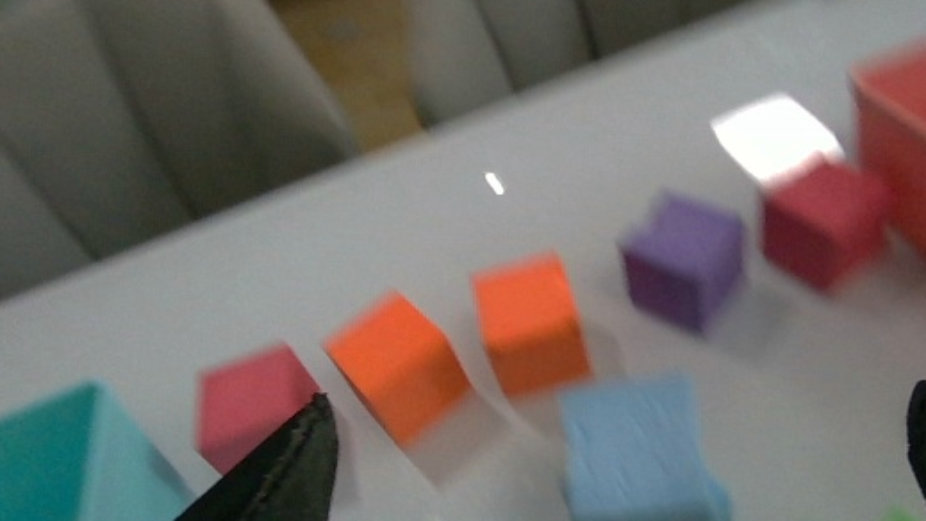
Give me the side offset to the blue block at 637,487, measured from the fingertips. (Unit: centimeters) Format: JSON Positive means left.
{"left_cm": -3}
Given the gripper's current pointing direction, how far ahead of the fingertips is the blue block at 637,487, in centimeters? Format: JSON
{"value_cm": 12}
